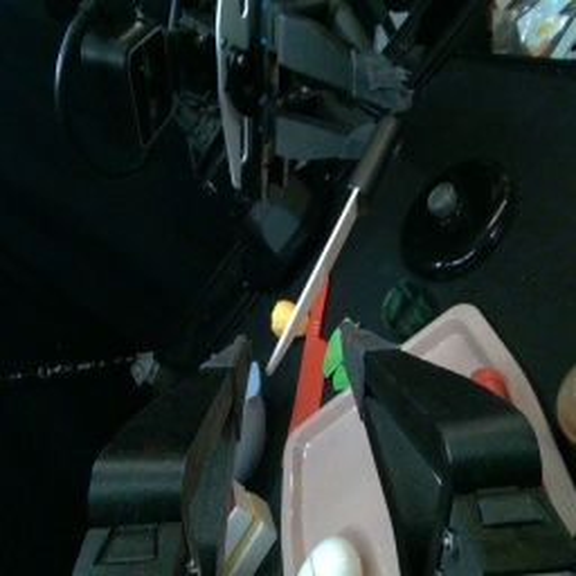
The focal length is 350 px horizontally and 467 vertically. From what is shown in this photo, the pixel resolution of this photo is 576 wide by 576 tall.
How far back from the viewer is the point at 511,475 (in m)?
0.072

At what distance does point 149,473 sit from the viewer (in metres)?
0.070

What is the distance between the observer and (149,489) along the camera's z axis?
0.069 m

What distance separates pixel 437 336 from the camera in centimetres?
32.8

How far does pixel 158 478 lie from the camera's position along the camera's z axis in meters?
0.070

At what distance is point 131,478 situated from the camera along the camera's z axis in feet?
0.228

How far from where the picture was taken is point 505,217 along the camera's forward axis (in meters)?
0.330

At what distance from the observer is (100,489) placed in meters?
0.069

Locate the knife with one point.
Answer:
[340, 237]
